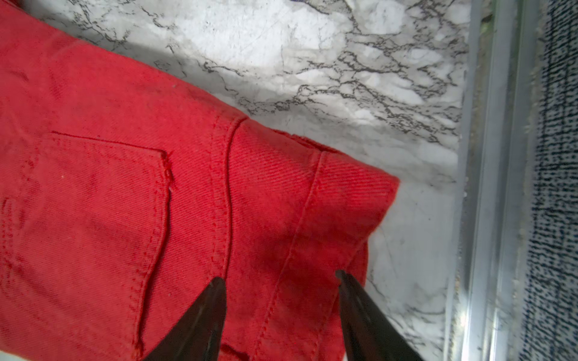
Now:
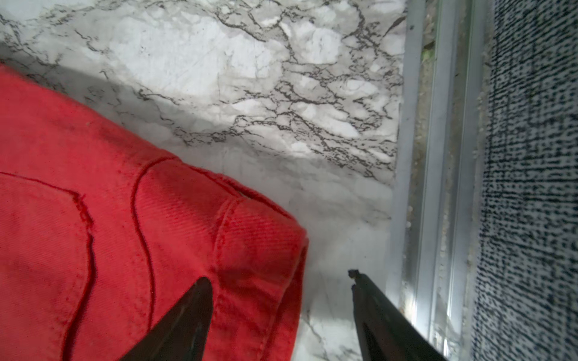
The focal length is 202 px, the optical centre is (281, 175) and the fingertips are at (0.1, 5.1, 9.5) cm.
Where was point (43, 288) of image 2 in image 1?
[122, 243]
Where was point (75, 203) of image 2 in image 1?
[162, 160]
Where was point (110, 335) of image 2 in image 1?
[186, 287]
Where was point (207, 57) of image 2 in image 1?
[271, 30]
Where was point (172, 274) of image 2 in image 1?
[249, 227]
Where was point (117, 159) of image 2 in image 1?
[210, 115]
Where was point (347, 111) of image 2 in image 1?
[411, 79]
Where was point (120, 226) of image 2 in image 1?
[207, 180]
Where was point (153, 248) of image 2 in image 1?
[239, 200]
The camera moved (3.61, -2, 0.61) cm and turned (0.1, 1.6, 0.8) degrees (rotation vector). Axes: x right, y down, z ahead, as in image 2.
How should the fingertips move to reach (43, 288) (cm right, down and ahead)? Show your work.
Same point in image 1: (122, 243)
Lens distortion: small
With the camera's turn undone = (122, 243) rotated by (-0.1, -1.6, -0.8) degrees = (114, 247)
Shift in x = 114 − 43 = 71 px
Pixels from centre = 114 − 281 = -167 px
Depth = (focal length × move right − pixels from centre × move ahead) / shift = (202 × 3.61 − (-167) × 0.61) / 71 = (729.22 − (-101.87)) / 71 = 831.09 / 71 = 11.7 cm
Right of the camera ≈ -13.8 cm
Down from the camera ≈ 6.1 cm
From the fingertips = (right, down, depth) − fingertips = (-13.8, 6.1, 11.7) − (0.1, 5.1, 9.5) = (-13.9, 1.0, 2.2) cm
Between the fingers? no
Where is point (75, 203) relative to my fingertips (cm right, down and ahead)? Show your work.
Same point in image 1: (162, 160)
Lens distortion: small
With the camera's turn undone = (162, 160) rotated by (-0.1, -1.6, -0.8) degrees = (154, 162)
Shift in x = 154 − 75 = 79 px
Pixels from centre = 154 − 281 = -127 px
Depth = (focal length × move right − pixels from centre × move ahead) / shift = (202 × 3.61 − (-127) × 0.61) / 79 = (729.22 − (-77.47)) / 79 = 806.69 / 79 = 10.2 cm
Right of the camera = (x − centre x) × depth / focal length = (75 − 281) × 10.2 / 202 = -10.4 cm
Down from the camera = (y − centre y) × depth / focal length = (203 − 175) × 10.2 / 202 = 1.4 cm
From the fingertips = (right, down, depth) − fingertips = (-10.4, 1.4, 10.2) − (0.1, 5.1, 9.5) = (-10.5, -3.7, 0.7) cm
Between the fingers? no
